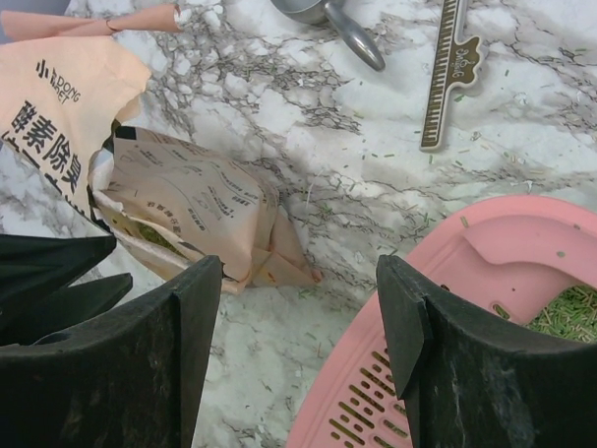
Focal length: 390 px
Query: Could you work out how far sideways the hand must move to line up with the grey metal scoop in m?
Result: 0.020 m to the right.
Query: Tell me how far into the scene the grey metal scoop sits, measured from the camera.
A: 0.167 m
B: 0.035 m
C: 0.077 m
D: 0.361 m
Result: D: 0.361 m
